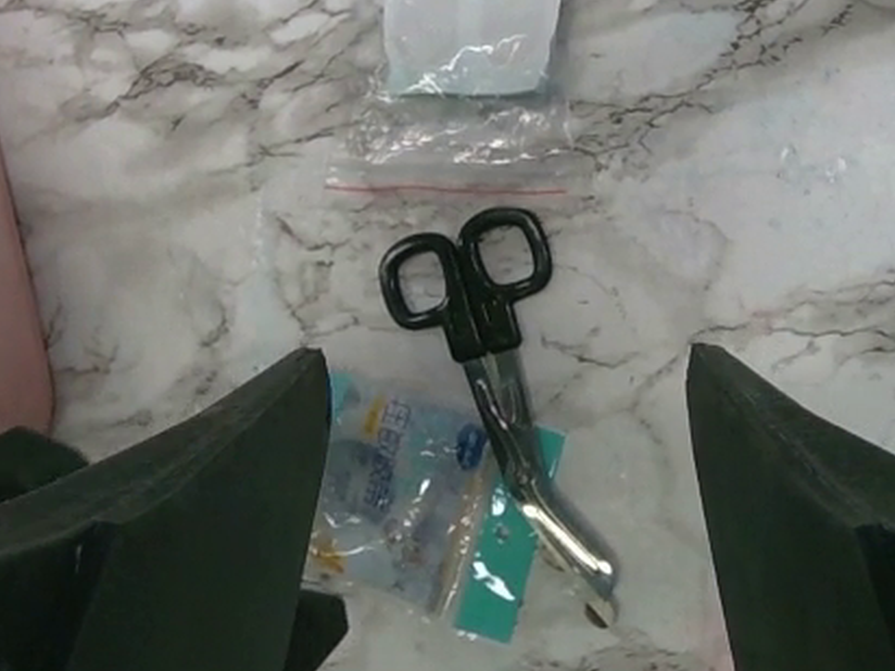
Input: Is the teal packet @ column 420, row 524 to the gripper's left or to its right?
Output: Confirmed: left.
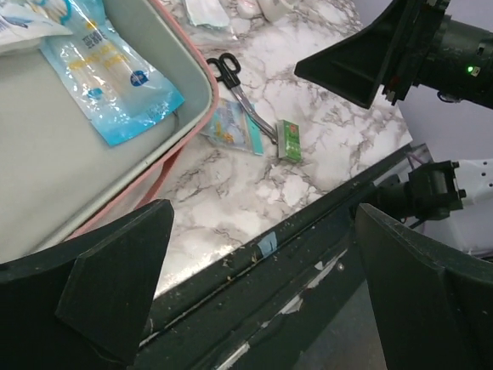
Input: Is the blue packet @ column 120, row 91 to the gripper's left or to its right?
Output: Confirmed: left.
